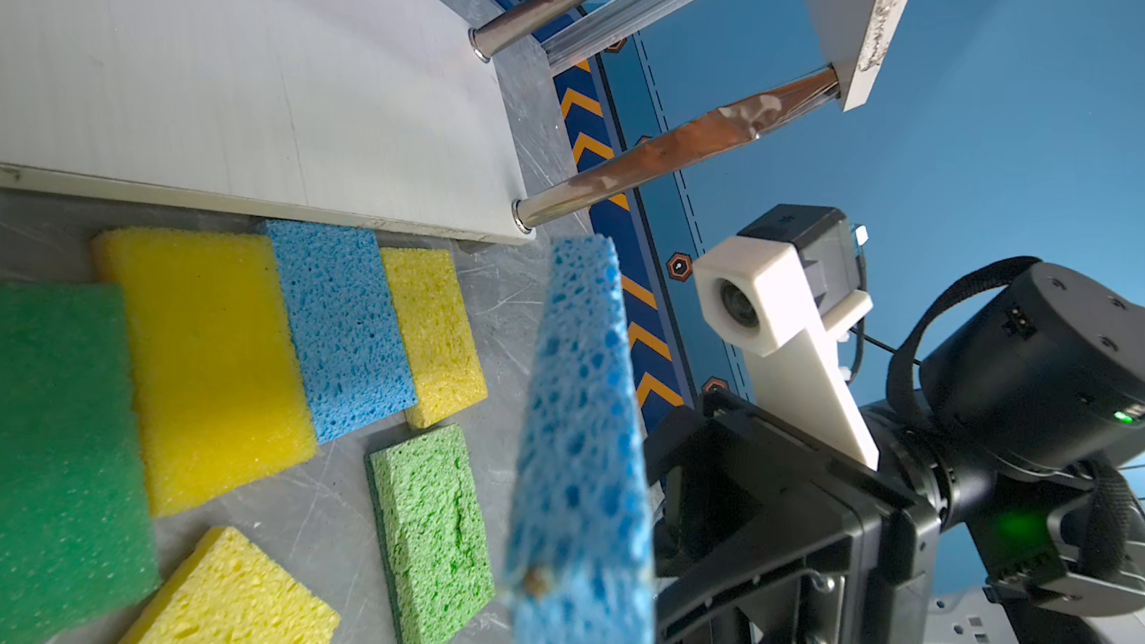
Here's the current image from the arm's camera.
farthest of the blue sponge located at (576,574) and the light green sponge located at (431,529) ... The light green sponge
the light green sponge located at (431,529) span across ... 7 centimeters
